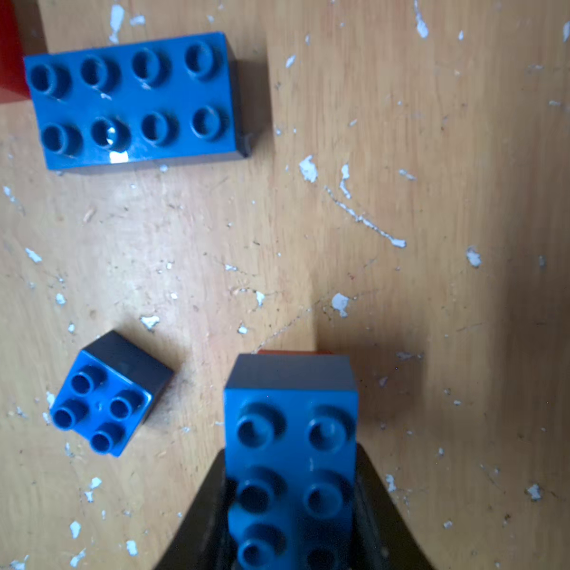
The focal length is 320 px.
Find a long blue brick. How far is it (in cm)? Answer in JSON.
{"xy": [134, 101], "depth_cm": 9.7}
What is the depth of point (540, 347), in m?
0.12
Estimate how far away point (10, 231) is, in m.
0.13
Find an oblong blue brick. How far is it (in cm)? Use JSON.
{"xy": [291, 463], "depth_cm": 7.7}
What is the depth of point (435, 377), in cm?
13.0
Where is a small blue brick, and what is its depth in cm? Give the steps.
Position in the image: (108, 394)
Opposite edges: (70, 369), (144, 418)
Span in the image = √((144 - 70)² + (418 - 369)²) = 89 px
True span ≈ 3.1 cm
Distance = focal length · true span / span in the image = 320 · 3.1 / 89 = 11.1 cm
